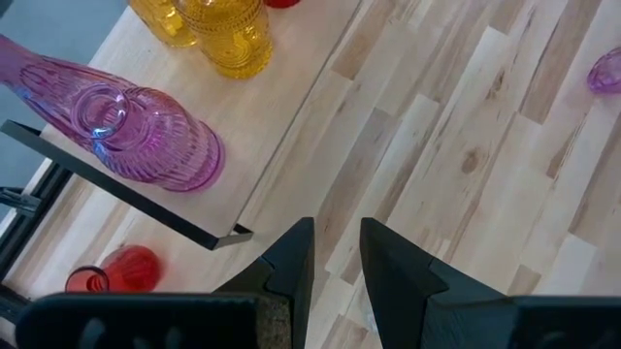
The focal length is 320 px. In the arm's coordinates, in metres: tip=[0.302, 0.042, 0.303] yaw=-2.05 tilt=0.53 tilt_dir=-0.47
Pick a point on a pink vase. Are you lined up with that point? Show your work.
Pink vase: at (126, 121)
Where the gripper would land: (322, 234)
Error right in the picture ≈ -0.111 m
Error up in the picture ≈ 0.060 m
Picture right, in the arm's axes = (cos(yaw), sin(yaw)) = (cos(-2.05), sin(-2.05)) = (-0.461, -0.887)
Picture up, in the arm's axes = (-sin(yaw), cos(yaw)) = (0.887, -0.461)
Move = error right · picture right + error up · picture up = -0.111 · (-0.461, -0.887) + 0.060 · (0.887, -0.461) = (0.104, 0.071) m
Goal = tip + move = (0.302, 0.042) + (0.104, 0.071) = (0.406, 0.113) m
Length of the move = √(0.104² + 0.071²) = 0.126 m
Lined up (within 0.02 m)? 0.126 ≥ 0.02, so no
